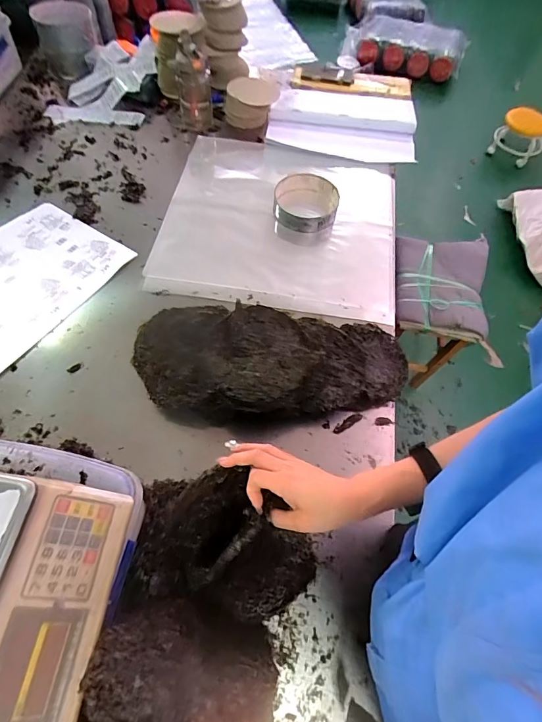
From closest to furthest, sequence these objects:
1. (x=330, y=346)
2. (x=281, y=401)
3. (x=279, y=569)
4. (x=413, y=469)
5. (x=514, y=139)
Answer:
(x=413, y=469)
(x=279, y=569)
(x=281, y=401)
(x=330, y=346)
(x=514, y=139)

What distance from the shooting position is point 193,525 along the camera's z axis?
0.53m

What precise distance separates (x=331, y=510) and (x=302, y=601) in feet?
1.00

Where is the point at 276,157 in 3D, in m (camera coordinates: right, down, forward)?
(0.017, -0.626, 1.181)

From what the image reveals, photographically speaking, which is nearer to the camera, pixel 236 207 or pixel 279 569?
pixel 279 569

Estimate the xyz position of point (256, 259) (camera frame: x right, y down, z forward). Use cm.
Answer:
(-3.7, -26.3, 99.2)

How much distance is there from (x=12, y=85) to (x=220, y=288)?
4.061 ft

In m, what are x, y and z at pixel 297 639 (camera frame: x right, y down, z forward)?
(0.042, 0.442, 0.609)

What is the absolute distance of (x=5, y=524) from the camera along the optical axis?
1.361ft

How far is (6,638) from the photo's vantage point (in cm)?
39.9

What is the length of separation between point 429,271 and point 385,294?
424 mm

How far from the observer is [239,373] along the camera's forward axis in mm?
705

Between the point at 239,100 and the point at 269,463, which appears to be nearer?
the point at 269,463

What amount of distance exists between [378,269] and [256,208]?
393 mm

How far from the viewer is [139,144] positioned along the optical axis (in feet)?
4.03

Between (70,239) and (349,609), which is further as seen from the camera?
(70,239)

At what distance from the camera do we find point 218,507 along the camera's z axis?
536mm

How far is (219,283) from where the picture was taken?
0.95 metres

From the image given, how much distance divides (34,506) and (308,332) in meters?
0.56

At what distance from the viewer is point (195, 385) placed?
0.75m

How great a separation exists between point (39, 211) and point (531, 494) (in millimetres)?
1239

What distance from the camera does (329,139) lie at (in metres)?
1.20

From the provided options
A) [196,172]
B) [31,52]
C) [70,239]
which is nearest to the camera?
[70,239]
